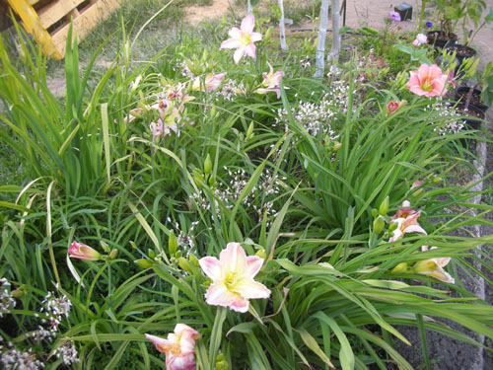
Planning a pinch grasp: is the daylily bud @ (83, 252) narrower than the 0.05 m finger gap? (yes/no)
yes
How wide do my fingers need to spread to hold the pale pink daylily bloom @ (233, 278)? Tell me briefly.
I'd estimate 0.12 m.
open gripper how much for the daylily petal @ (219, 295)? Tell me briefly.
Something like 0.04 m.
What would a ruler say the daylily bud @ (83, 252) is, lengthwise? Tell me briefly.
Estimated 0.06 m.
